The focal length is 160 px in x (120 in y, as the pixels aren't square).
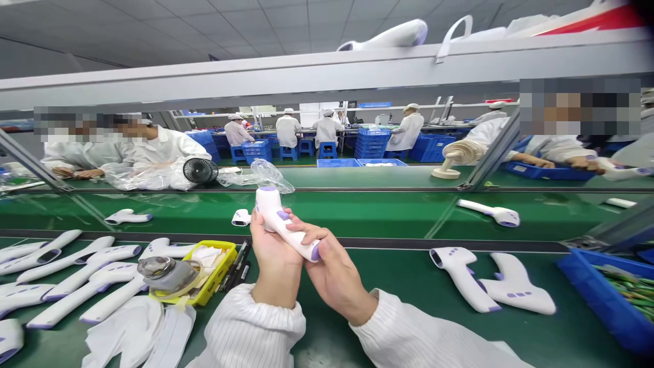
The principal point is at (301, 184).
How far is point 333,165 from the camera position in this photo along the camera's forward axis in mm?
1862

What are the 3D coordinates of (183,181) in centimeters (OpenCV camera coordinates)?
(-58.6, -2.0, 79.3)

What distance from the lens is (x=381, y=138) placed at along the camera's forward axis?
3112 millimetres

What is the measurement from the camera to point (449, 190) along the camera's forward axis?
2.401 feet

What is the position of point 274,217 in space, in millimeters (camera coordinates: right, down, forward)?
(-40, 67, 241)

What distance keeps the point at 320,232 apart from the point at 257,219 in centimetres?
10.2

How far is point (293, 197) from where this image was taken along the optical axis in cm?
74.9

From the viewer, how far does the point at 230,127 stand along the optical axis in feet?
10.468

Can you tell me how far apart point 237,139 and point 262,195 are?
360.8 cm

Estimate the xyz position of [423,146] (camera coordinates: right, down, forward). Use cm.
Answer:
(264.6, -109.8, 346.9)

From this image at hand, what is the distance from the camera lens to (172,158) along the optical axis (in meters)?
1.266

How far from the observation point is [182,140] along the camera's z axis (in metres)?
1.198

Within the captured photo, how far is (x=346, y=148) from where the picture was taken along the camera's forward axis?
458.5cm

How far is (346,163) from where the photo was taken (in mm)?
1814
